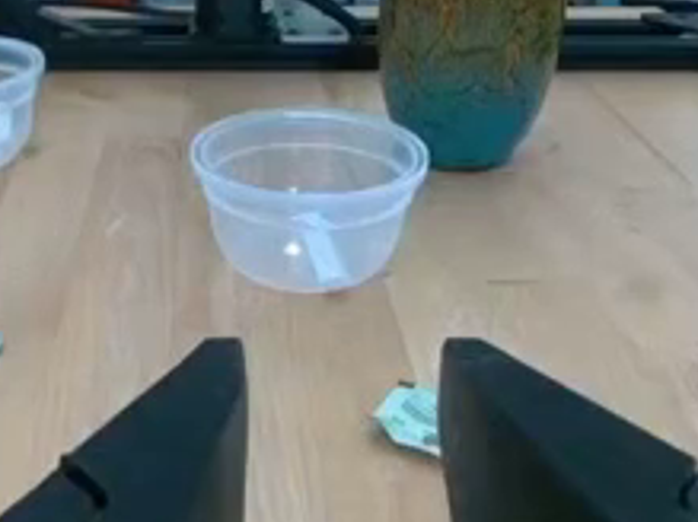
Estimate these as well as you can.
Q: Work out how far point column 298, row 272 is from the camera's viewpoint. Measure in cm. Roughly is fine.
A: 45 centimeters
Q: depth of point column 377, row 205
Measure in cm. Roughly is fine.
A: 43 centimeters
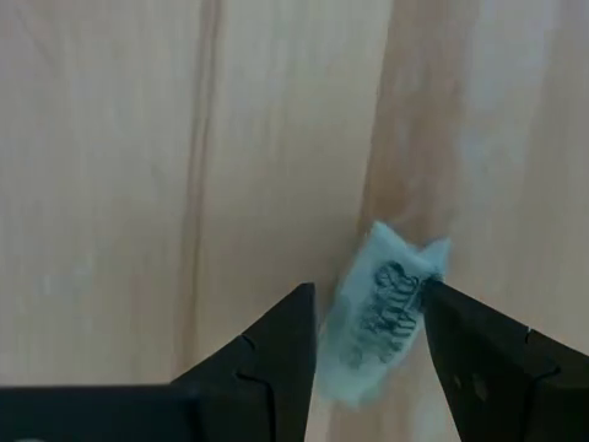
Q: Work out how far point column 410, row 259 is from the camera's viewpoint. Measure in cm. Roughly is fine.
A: 11 centimeters
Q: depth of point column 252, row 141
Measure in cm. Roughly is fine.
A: 11 centimeters
